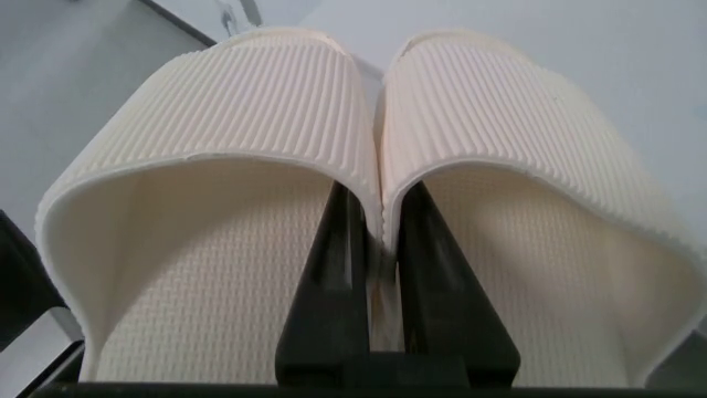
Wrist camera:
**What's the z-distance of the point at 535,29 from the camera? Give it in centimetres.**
33.9 centimetres

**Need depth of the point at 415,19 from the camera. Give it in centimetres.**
35.6 centimetres

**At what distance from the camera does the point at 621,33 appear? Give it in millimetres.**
329 millimetres

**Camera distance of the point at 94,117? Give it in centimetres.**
147.9 centimetres

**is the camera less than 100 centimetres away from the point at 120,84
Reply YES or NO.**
NO

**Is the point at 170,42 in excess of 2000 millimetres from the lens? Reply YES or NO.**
NO

